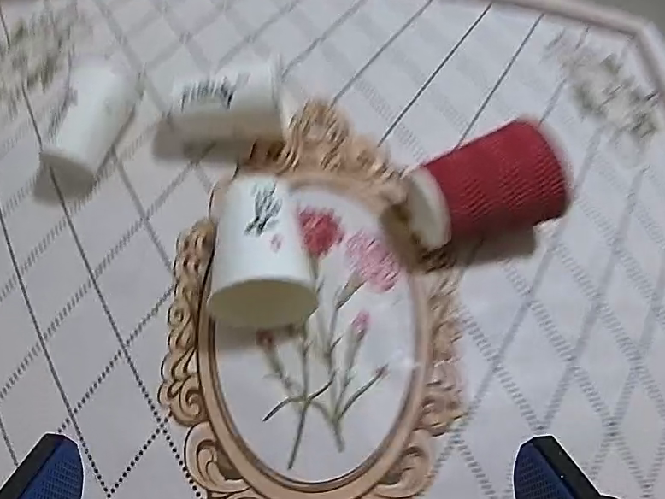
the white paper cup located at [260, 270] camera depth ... 32.2 centimetres
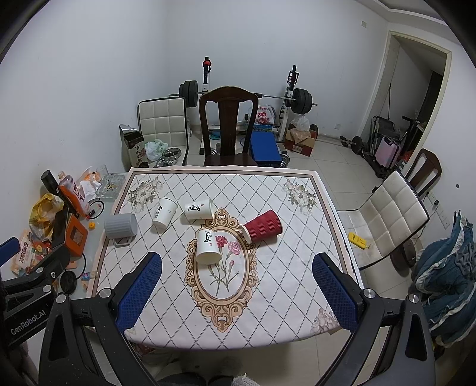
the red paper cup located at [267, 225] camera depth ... 55.5 centimetres
